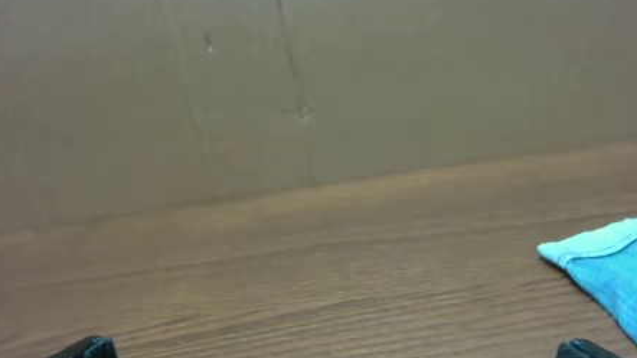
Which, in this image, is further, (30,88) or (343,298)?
(30,88)

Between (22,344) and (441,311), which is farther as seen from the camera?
(22,344)

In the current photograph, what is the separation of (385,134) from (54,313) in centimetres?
43.6

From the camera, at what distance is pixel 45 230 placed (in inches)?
28.17

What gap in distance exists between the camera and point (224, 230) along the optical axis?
0.591m

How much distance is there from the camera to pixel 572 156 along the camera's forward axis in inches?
22.61

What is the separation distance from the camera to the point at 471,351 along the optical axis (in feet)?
1.069

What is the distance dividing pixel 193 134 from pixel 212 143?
1.08 inches

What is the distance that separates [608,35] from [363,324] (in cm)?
46.0

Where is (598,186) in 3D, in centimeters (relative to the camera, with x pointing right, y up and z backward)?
(30.3, -0.9, -49.2)

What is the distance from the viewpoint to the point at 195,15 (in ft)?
1.926

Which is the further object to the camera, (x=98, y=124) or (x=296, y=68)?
(x=98, y=124)

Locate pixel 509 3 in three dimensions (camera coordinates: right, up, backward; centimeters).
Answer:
(22.7, 20.8, -55.0)

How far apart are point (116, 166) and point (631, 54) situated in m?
0.691

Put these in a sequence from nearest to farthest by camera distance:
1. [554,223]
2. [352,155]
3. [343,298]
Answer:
[343,298] < [554,223] < [352,155]

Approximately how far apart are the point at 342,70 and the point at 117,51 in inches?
11.41

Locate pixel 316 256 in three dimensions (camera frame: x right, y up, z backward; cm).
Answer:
(-0.2, -8.1, -48.7)

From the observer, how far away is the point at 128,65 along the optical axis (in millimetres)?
617

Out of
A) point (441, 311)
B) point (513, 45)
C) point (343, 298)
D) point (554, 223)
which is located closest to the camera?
point (441, 311)

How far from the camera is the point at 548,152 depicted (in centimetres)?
59.8

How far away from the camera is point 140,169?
67.0 centimetres

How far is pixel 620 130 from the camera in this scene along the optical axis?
1.925ft

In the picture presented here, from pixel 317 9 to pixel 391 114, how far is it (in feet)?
0.522
